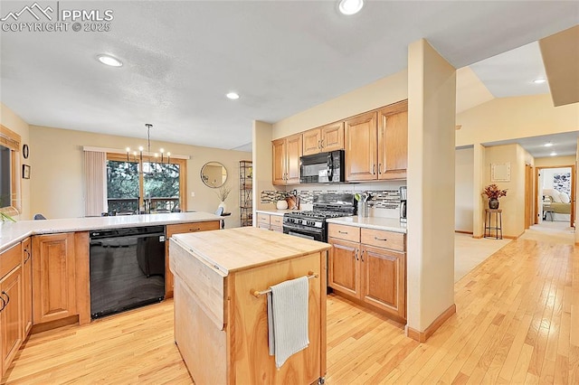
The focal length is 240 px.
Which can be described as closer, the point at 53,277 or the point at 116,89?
the point at 53,277

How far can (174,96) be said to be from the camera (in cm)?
321

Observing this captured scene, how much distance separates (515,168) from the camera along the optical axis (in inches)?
241

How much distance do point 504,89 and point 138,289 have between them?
23.7ft

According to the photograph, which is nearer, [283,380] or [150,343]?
[283,380]

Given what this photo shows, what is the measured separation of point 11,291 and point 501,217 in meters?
8.68

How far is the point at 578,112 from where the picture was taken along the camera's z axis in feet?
15.8

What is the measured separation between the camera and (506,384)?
156 cm

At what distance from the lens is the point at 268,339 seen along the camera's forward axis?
1.28 m

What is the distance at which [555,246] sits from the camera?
5203mm

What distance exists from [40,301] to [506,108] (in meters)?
8.47

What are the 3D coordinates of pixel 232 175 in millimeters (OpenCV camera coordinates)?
(-1750, -518, 7562)

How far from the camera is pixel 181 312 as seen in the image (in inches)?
70.2

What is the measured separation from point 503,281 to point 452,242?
159 cm

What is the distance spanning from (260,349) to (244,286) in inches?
14.1

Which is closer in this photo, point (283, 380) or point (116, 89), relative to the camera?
point (283, 380)

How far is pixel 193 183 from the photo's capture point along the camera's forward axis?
6770 mm

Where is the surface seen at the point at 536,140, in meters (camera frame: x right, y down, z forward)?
(5.76, -1.21, 5.69)

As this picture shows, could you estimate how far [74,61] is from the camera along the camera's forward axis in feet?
7.56

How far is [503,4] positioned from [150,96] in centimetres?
360

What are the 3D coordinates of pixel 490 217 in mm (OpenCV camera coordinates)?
(5288, 654, 6418)

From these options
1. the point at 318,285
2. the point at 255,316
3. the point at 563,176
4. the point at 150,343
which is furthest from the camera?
the point at 563,176

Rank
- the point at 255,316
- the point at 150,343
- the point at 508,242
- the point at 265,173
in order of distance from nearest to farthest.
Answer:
the point at 255,316 → the point at 150,343 → the point at 265,173 → the point at 508,242
